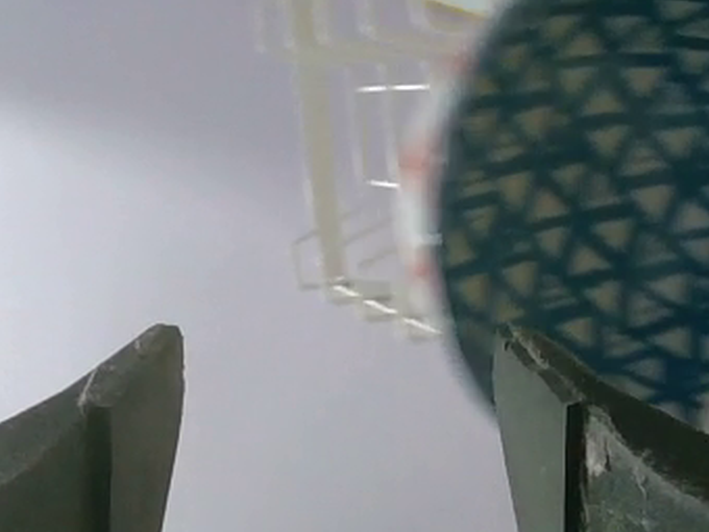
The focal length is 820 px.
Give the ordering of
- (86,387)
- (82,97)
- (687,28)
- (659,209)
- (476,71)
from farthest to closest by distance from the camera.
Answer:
(82,97) → (659,209) → (687,28) → (476,71) → (86,387)

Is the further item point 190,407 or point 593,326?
point 190,407

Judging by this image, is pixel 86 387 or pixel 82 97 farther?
pixel 82 97

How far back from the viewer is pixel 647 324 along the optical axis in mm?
210

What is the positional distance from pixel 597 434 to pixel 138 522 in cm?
6.5

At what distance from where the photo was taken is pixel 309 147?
43.8 centimetres

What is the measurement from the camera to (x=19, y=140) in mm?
856

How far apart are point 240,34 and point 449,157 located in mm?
669

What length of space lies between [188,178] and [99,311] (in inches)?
7.04

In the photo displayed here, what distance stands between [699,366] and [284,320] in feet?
2.043

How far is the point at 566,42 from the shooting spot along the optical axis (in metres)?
0.198

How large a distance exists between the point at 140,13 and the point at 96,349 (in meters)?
0.351

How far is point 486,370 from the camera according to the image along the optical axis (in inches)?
6.19

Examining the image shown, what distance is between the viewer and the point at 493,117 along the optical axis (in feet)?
0.657

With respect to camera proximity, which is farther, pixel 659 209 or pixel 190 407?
pixel 190 407

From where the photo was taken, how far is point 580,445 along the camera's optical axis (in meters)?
0.096

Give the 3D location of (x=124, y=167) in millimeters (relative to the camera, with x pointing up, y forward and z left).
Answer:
(100, 829, 235)

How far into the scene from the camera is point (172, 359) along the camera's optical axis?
0.137 m

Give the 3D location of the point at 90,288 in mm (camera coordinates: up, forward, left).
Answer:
(-24, 860, 278)

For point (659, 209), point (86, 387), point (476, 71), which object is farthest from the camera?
point (659, 209)

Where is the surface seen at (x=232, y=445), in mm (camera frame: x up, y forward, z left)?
(-184, 843, 126)

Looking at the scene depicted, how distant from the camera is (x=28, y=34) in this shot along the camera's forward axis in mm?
833

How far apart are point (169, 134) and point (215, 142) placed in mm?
50
